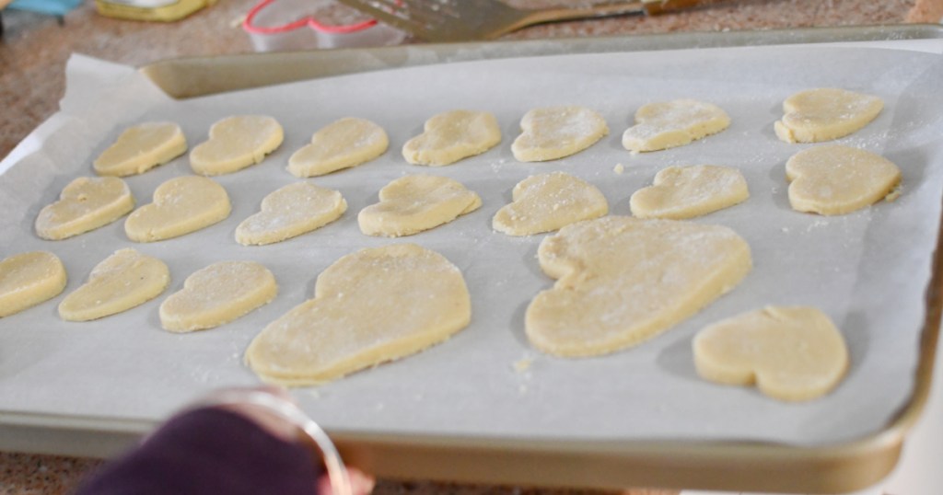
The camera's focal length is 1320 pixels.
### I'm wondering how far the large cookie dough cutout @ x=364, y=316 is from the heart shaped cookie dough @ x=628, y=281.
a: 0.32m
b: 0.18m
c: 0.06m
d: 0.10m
d: 0.10m

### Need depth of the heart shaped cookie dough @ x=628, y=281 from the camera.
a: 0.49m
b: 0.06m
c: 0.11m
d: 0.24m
a: 0.49m

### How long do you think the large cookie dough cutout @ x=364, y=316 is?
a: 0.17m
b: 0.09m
b: 0.09m

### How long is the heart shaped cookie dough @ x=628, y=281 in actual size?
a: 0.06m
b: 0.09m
b: 0.09m

